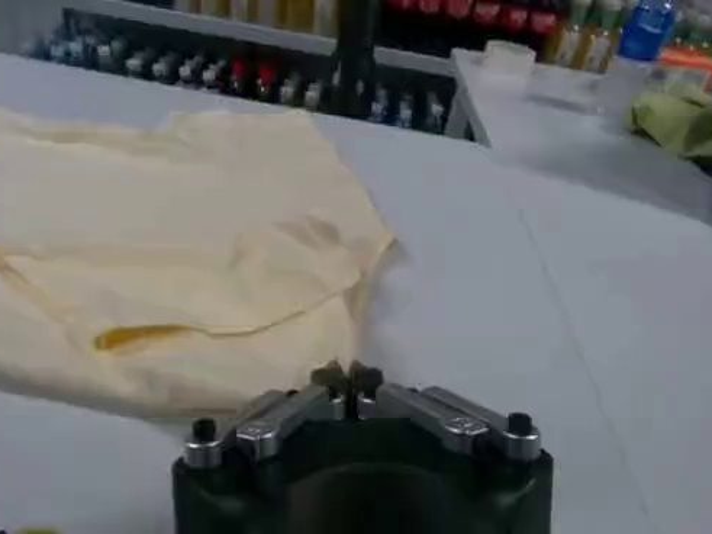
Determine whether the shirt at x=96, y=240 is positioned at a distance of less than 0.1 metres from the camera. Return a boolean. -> false
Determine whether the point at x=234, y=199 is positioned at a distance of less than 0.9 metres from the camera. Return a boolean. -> true
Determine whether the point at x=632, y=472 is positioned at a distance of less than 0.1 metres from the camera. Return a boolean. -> false
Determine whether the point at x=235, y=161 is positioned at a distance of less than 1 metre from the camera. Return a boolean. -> true
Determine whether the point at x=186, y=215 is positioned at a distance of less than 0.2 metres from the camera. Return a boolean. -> false
